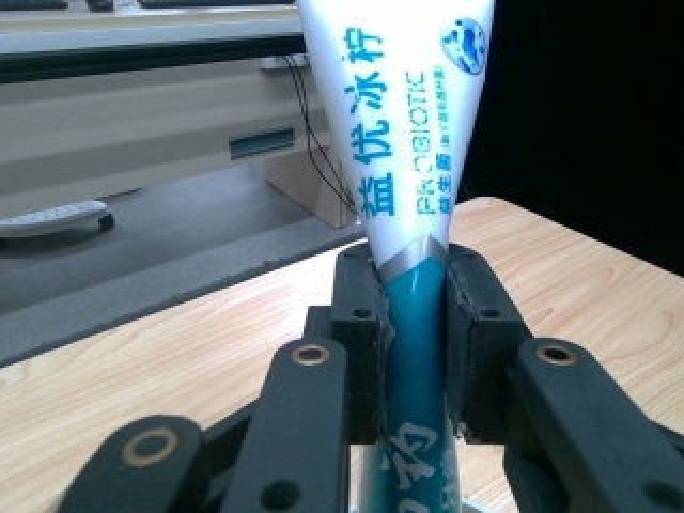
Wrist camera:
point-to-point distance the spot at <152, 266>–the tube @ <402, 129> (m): 1.6
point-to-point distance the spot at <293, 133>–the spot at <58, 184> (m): 0.7
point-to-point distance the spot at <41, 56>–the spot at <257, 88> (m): 0.6
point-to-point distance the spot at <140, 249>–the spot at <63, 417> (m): 1.4
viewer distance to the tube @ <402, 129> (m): 0.1
